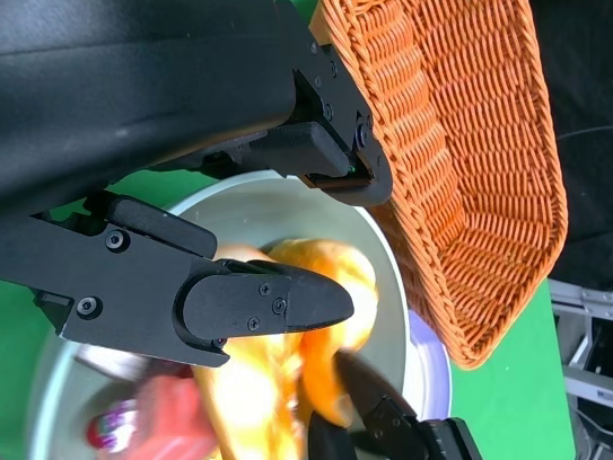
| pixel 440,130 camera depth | 16 inches |
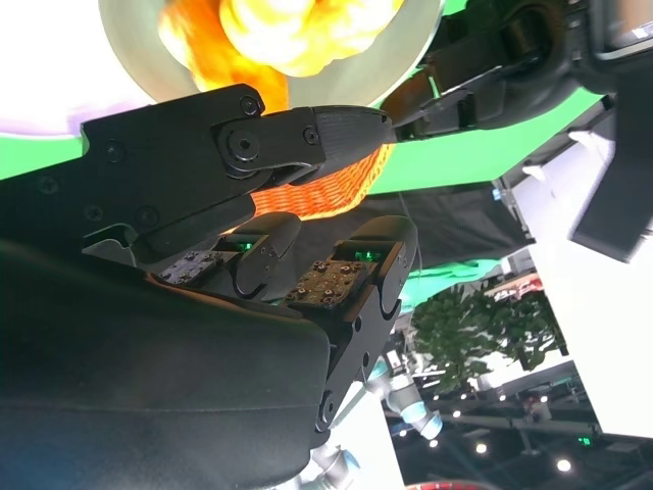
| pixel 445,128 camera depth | 11 inches |
